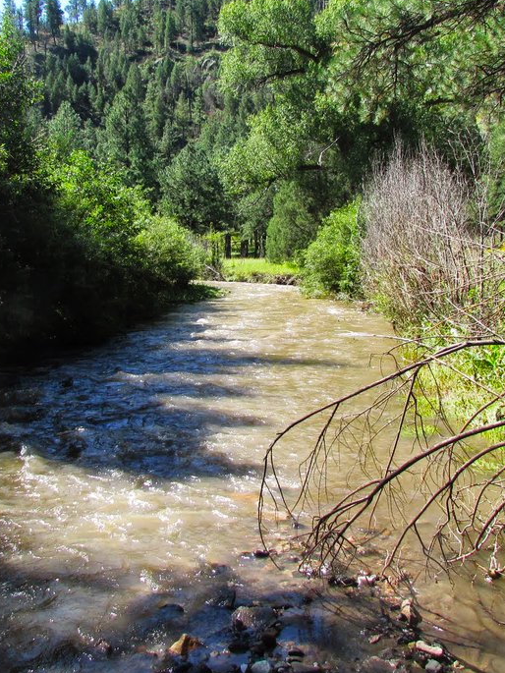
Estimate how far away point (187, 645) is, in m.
3.656
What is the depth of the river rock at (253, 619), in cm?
391.1
